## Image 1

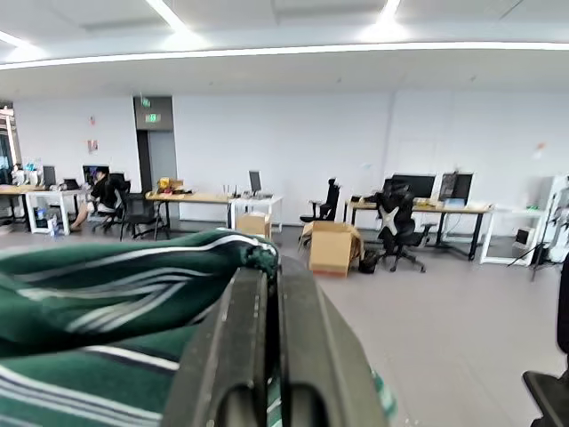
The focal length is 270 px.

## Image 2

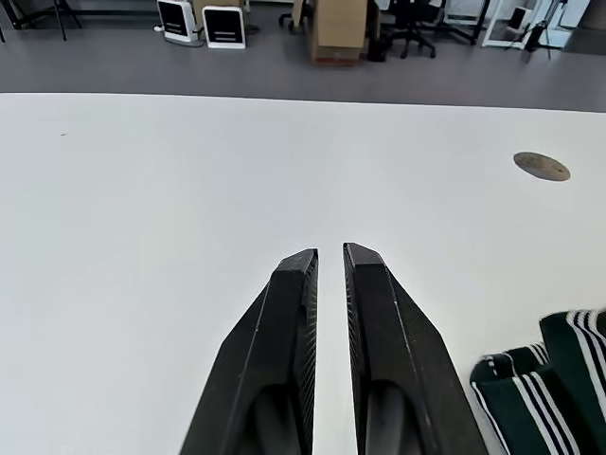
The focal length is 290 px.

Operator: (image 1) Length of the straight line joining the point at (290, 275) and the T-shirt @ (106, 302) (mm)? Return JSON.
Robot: {"answer_mm": 71}
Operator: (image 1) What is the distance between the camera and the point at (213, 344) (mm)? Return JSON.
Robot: {"answer_mm": 62}
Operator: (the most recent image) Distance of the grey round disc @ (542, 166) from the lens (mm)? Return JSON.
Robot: {"answer_mm": 374}
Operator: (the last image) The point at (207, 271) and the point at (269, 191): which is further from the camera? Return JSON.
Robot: {"answer": "point at (269, 191)"}
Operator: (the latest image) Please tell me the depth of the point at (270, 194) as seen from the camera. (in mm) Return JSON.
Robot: {"answer_mm": 295}
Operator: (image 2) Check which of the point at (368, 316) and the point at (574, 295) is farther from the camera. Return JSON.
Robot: {"answer": "point at (574, 295)"}
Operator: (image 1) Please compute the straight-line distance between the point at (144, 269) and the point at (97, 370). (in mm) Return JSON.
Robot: {"answer_mm": 40}
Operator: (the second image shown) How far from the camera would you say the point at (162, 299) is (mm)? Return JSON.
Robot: {"answer_mm": 214}
